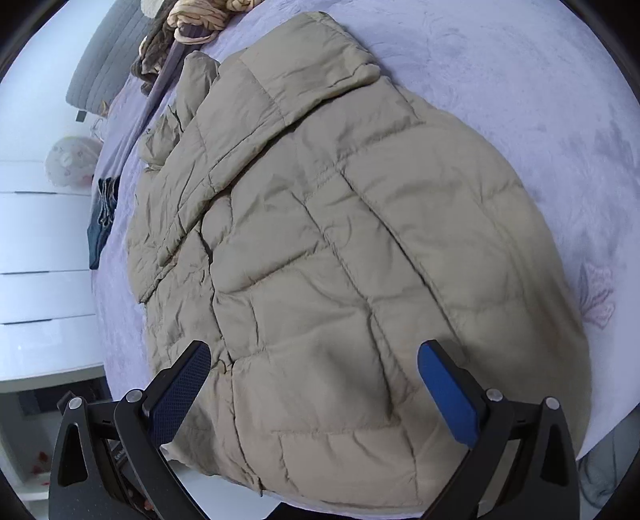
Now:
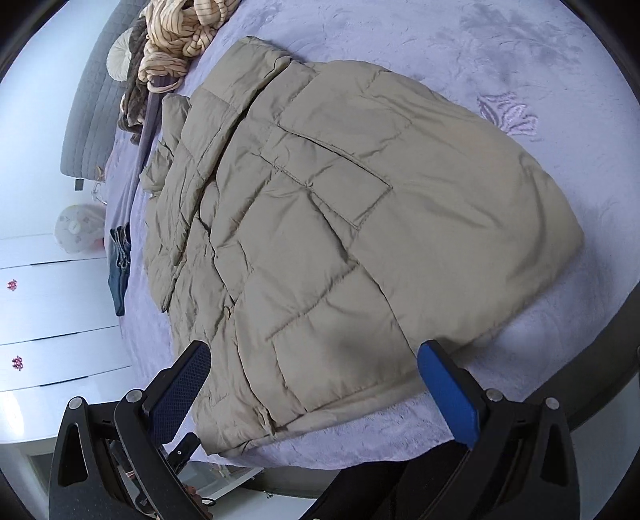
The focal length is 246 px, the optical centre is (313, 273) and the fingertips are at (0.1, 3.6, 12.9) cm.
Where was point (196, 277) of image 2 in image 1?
[186, 308]
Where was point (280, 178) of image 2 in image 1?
[329, 264]
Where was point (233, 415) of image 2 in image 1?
[215, 459]
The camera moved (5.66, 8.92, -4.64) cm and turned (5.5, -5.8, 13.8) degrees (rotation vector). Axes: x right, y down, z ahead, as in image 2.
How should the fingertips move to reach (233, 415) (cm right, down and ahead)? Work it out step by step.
Same point in image 1: (215, 459)
Lens distortion: too large to triangulate
Depth ≈ 24.1 cm
Right of the camera ≈ -9.4 cm
Down from the camera ≈ 16.5 cm
Offset = (right, down, depth) - fingertips = (-9.4, 16.5, 24.1) - (0.1, 3.6, 12.9) = (-9.5, 12.9, 11.2) cm
Between the fingers? no
